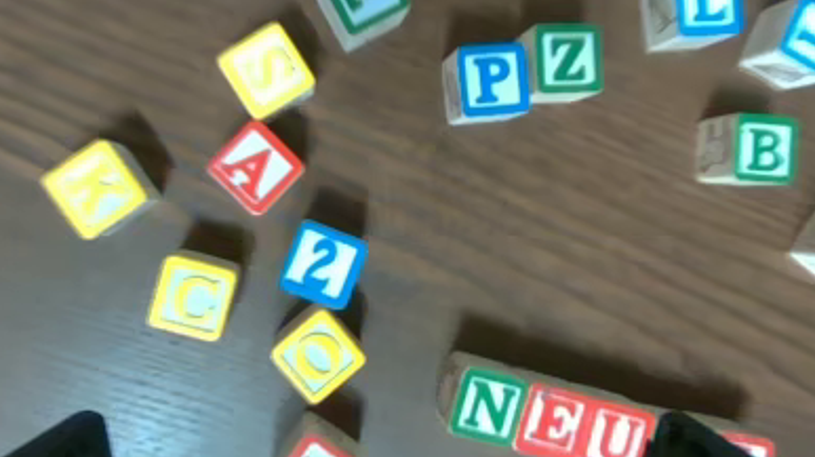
Query: how wide would u say the yellow cube at (268, 72) is
Result: My estimate is 3.0cm.
Query: What depth does the camera see the yellow cube at (268, 72) at?
Result: Roughly 28.0cm from the viewpoint.
Query: How far would I have to move to get from the yellow cube at (268, 72) to the blue-lettered cube at (487, 95) in a straight line?
Result: Looks like 9.2cm.
